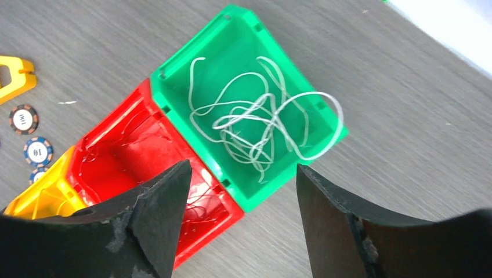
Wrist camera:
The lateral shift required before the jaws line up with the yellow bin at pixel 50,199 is 9 inches left.
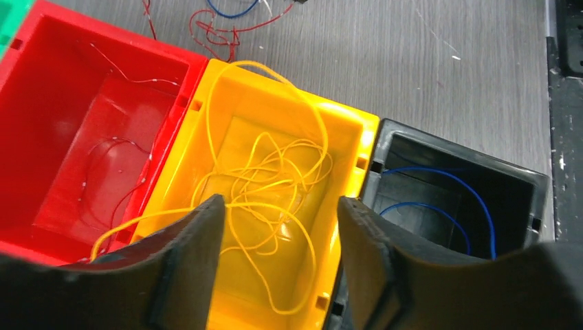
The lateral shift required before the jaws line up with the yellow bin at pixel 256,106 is 1 inch left.
